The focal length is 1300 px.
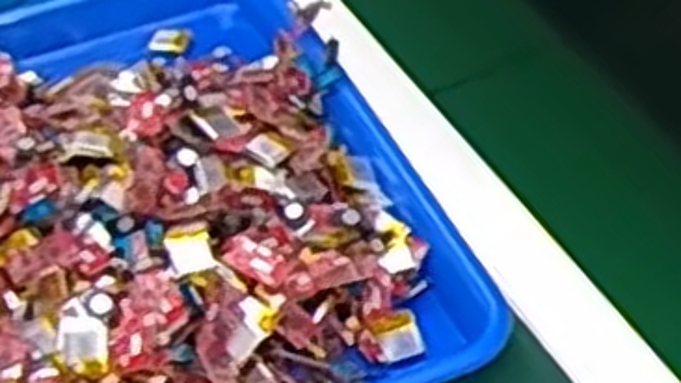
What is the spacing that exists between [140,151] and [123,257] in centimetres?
4.9

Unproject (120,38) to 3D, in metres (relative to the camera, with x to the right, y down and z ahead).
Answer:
(-0.123, -0.086, 0.750)

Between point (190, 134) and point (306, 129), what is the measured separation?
0.199ft

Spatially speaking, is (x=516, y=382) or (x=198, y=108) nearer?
(x=516, y=382)

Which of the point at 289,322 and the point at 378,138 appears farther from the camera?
the point at 378,138

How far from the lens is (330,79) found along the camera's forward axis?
0.675 meters

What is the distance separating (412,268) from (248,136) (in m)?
0.103

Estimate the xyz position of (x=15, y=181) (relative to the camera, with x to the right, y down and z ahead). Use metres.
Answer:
(-0.141, -0.004, 0.589)

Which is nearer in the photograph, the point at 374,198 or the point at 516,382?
the point at 516,382

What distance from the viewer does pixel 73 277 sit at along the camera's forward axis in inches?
22.37

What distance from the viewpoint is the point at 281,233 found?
1.886 feet

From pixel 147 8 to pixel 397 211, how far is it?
0.210 meters

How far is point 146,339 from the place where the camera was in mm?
551

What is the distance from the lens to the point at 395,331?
580 millimetres

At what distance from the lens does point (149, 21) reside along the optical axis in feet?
2.466

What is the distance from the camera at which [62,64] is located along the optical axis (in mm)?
743

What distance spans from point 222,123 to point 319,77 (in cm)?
7.0

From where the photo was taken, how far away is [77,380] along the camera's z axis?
1.780 ft

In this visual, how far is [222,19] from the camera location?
0.762 m

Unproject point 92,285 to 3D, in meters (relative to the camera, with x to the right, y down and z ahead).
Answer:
(-0.105, 0.040, 0.568)

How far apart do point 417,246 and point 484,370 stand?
0.073 metres
